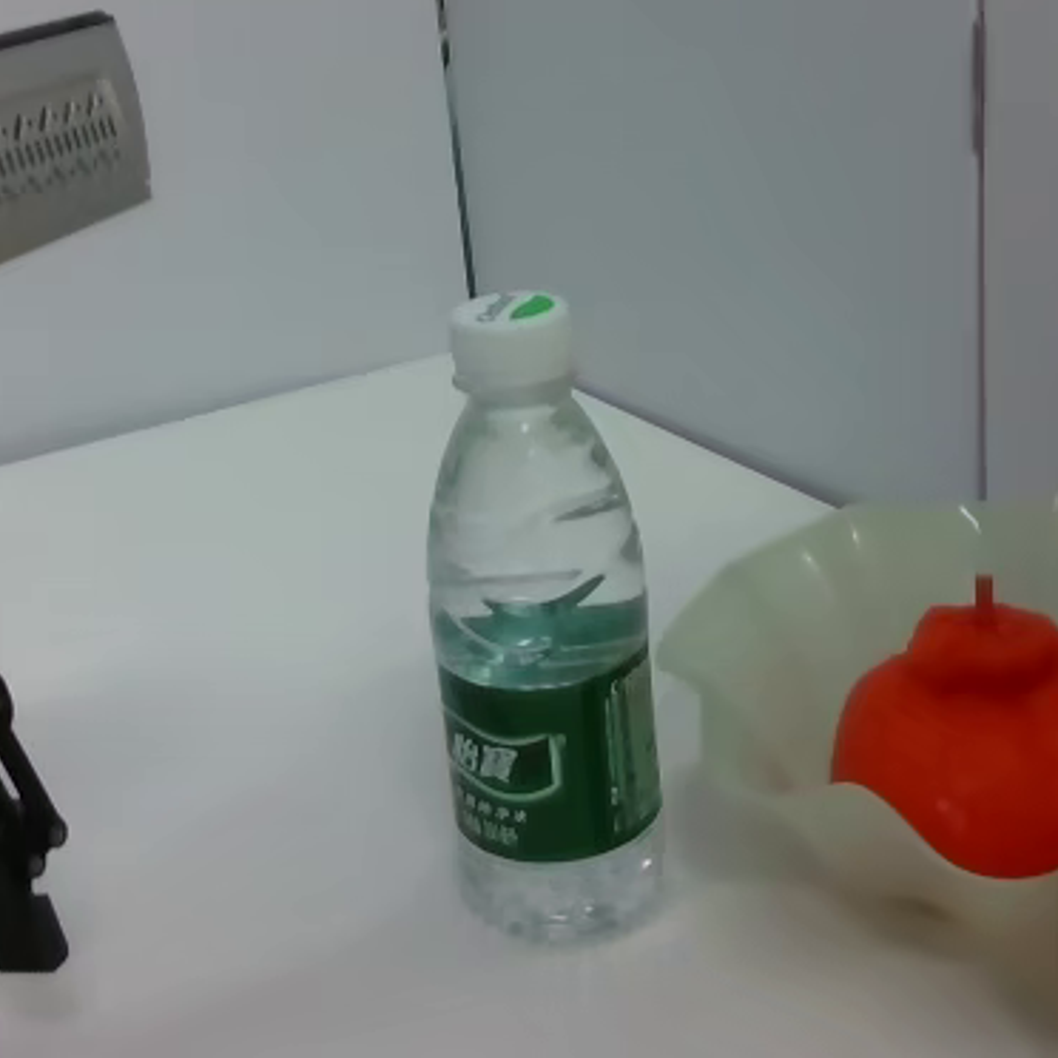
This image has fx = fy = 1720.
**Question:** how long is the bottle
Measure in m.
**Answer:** Around 0.182 m.

